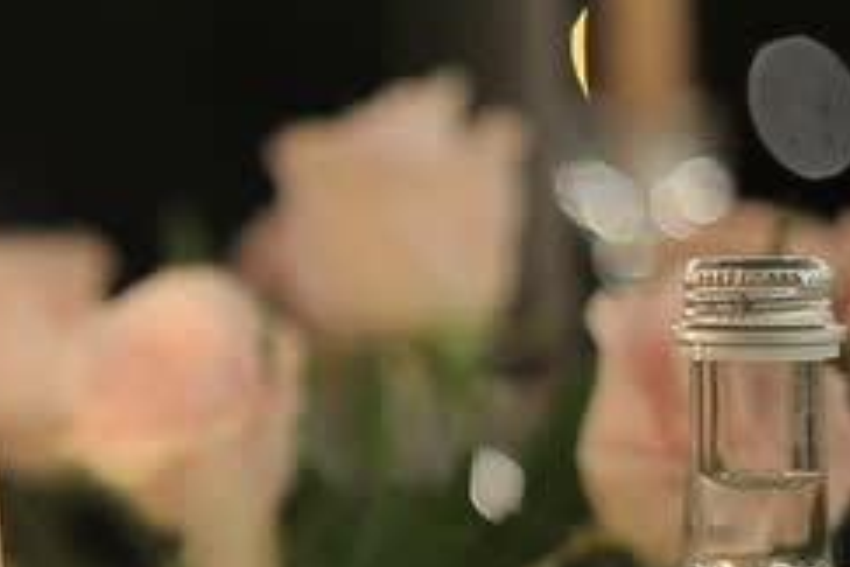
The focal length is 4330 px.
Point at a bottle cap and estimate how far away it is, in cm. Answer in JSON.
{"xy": [760, 309], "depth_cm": 97.2}
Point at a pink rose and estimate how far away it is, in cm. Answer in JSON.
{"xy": [662, 425], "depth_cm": 111.1}
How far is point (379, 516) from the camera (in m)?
1.26
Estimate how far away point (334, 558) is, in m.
1.27
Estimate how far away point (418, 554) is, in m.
1.25
